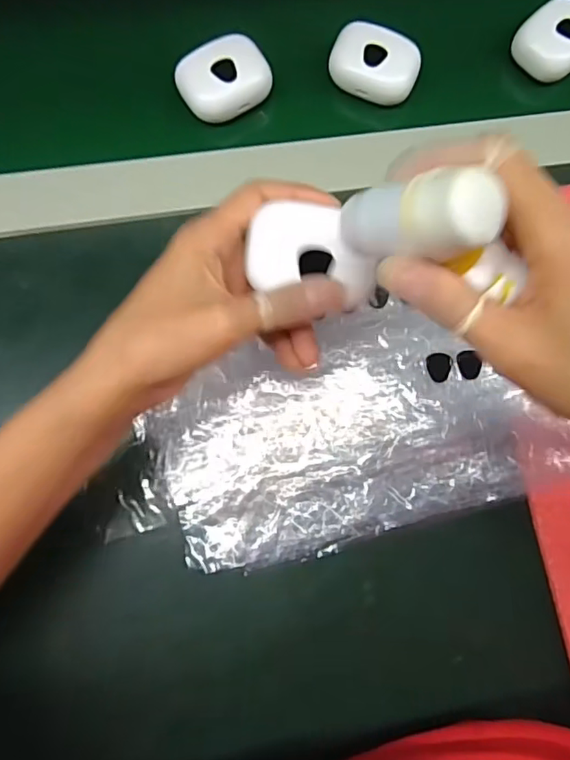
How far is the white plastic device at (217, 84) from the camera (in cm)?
36.1
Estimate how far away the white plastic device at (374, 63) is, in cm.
37.0
